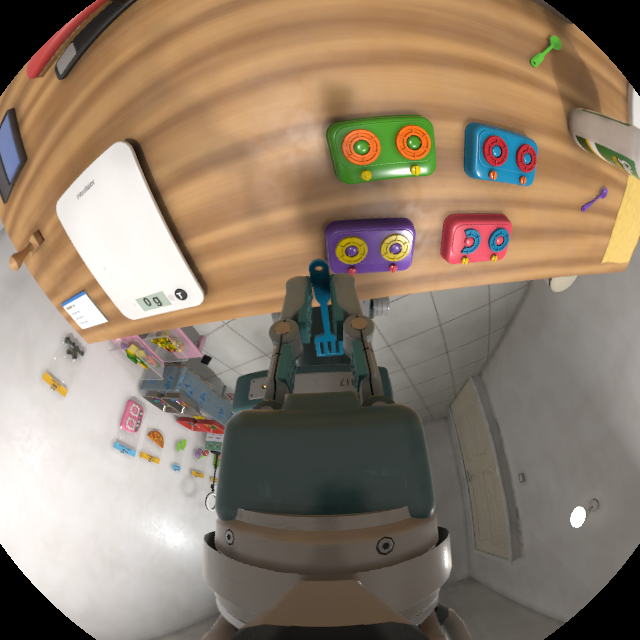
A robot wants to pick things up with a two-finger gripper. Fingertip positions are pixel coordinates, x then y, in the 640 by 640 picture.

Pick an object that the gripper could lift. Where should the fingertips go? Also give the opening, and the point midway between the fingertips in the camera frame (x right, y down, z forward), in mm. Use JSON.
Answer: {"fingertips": [[376, 105], [388, 188]], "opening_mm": 78, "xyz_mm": [54, -146, 157]}

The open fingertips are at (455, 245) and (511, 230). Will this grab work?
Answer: No

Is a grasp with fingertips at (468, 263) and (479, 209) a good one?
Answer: Yes

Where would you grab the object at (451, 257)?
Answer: [[470, 265], [481, 206]]

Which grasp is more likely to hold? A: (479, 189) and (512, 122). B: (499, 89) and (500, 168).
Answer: A

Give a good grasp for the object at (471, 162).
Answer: [[497, 189], [503, 120]]

